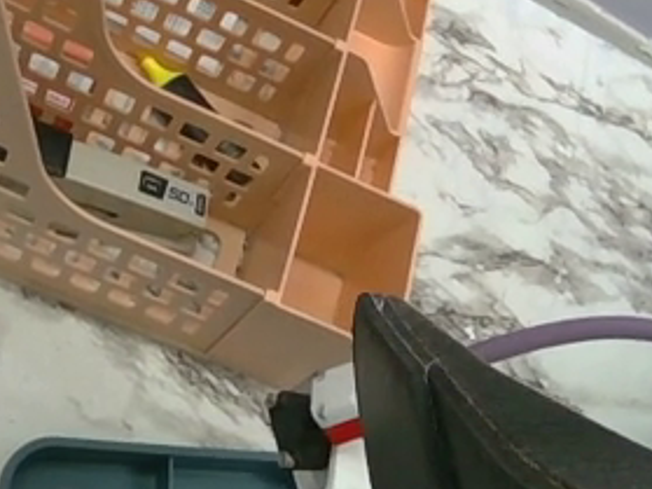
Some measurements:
the surface at 19,398 depth (from camera)	43.4 cm
camera depth of the surface at 276,221	47.6 cm
camera range to the surface at 225,164	47.7 cm
the surface at 75,155 z distance from camera	44.0 cm
less depth (the surface at 365,221 vs the surface at 330,457)	The surface at 330,457
measured distance the surface at 276,221 to the surface at 365,221	4.8 cm
the surface at 26,244 depth (from camera)	42.3 cm
